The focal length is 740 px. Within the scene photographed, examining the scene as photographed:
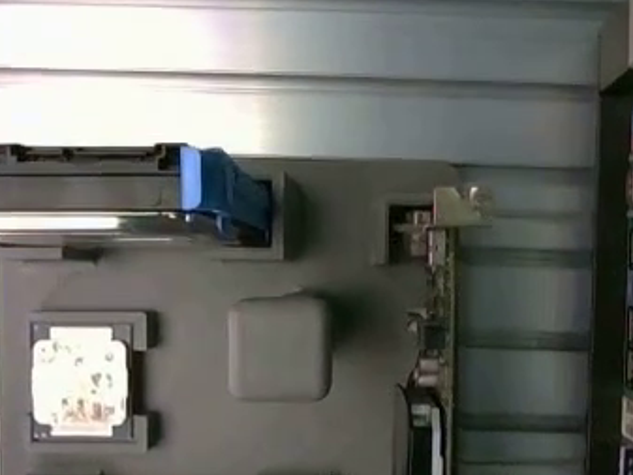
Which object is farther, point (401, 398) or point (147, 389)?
point (147, 389)

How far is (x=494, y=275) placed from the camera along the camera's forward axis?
0.35 meters

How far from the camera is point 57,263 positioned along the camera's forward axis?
0.36 meters

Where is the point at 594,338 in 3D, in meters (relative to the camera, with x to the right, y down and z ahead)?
(0.128, 0.046, 0.329)

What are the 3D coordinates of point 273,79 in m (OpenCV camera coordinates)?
(-0.020, -0.075, 0.363)

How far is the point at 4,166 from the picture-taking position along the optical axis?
21.0 centimetres

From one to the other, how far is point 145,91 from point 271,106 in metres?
0.06

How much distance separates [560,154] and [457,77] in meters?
0.06

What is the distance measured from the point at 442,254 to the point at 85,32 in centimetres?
21.5

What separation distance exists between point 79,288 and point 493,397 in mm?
204

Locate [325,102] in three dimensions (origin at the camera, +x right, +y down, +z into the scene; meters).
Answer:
(0.005, -0.064, 0.360)

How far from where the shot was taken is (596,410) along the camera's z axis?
328mm

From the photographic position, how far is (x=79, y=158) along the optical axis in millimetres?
209

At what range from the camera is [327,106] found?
36.0 centimetres

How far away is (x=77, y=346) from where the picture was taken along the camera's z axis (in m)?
0.34

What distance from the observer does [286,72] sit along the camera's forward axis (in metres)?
0.36

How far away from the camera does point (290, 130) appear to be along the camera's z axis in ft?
1.18

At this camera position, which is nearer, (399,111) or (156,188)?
(156,188)

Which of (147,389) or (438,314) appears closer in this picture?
(438,314)

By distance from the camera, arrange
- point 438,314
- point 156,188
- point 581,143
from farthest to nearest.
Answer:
point 581,143, point 438,314, point 156,188

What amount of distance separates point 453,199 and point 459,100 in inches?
5.50

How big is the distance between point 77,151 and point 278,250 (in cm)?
12.0

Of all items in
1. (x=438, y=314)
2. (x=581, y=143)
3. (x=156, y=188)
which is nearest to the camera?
(x=156, y=188)
